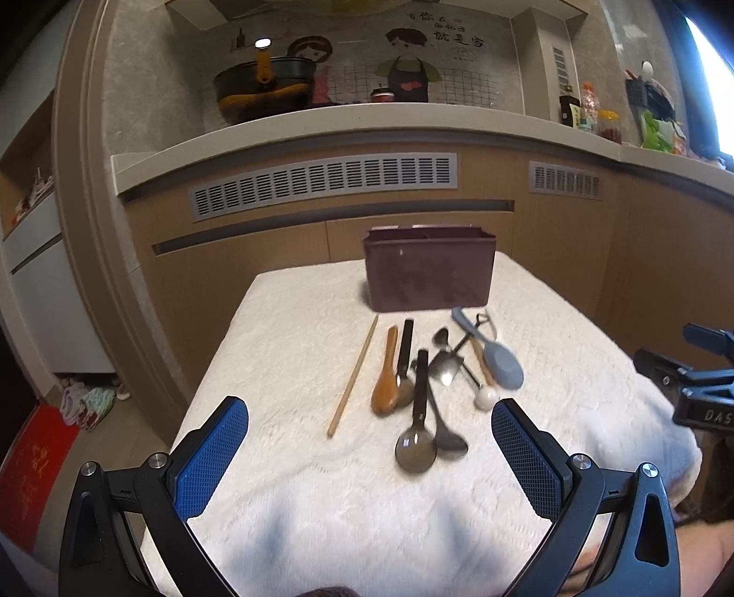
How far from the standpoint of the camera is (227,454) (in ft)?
0.28

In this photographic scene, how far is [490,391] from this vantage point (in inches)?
9.41

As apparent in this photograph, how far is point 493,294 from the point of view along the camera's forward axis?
44.0 centimetres

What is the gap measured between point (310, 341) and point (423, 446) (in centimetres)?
20.7

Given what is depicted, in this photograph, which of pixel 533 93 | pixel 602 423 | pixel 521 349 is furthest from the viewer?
pixel 533 93

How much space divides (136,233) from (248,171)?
1.119 feet

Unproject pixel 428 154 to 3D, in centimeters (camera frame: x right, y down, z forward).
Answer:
(12.7, -30.3, 54.1)

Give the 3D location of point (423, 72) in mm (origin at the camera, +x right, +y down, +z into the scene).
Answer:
(226, -917, 885)

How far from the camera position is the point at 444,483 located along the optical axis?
0.579 ft

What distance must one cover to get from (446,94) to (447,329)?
3.513ft

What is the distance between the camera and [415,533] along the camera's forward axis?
0.14 metres

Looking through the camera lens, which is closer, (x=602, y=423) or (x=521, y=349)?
(x=602, y=423)

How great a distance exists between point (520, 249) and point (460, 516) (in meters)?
0.66

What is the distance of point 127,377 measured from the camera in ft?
1.85

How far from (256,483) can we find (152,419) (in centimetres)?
76.0

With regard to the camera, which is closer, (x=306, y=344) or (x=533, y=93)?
(x=306, y=344)

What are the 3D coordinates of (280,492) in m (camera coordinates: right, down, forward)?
(-0.066, 0.147, 0.177)

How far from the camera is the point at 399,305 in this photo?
41.0cm

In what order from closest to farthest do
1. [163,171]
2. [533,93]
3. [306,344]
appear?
[306,344]
[163,171]
[533,93]

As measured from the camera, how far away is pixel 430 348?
13.05 inches

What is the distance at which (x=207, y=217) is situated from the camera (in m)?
0.55

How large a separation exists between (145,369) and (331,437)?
636 mm

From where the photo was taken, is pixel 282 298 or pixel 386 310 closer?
pixel 386 310
